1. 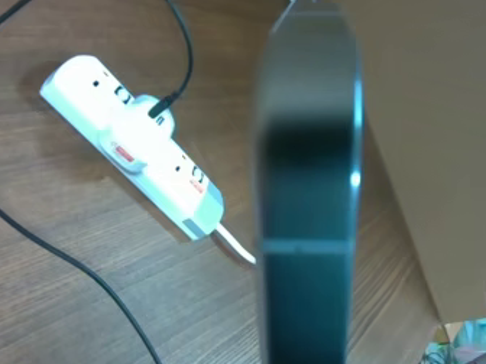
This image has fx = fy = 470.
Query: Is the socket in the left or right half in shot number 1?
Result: left
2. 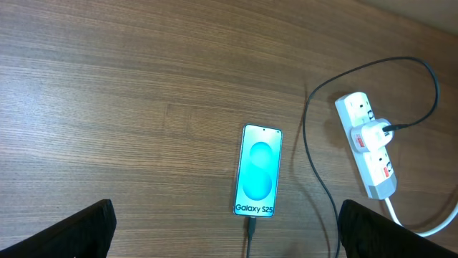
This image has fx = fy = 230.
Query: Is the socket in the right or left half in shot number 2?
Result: right
